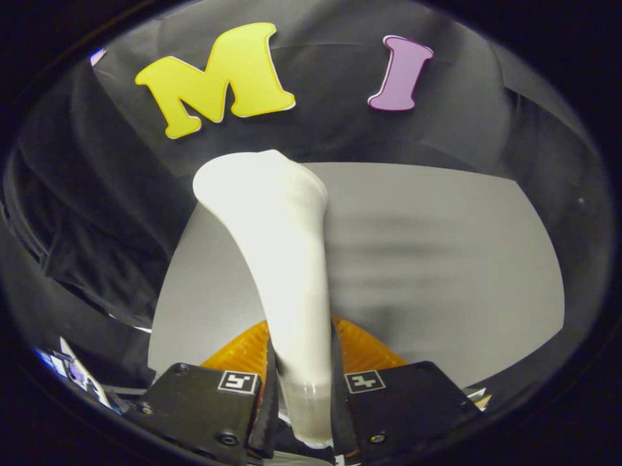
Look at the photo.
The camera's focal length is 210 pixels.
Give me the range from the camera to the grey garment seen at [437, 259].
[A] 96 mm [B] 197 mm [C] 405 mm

B

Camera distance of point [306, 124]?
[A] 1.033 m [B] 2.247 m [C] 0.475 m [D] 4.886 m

C

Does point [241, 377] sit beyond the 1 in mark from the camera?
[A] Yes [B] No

A

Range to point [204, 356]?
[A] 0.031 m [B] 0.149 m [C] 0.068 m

B

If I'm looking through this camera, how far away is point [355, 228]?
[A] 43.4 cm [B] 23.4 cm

B

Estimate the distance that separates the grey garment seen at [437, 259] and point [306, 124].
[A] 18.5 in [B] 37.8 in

A

